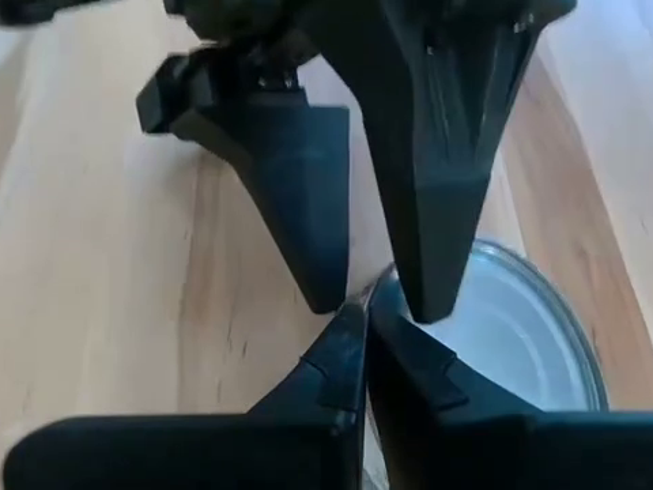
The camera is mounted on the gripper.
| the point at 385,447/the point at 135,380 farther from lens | the point at 135,380 |
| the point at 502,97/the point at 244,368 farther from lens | the point at 244,368 |
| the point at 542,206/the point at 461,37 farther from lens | the point at 542,206 |
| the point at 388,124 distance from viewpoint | 0.092 meters |
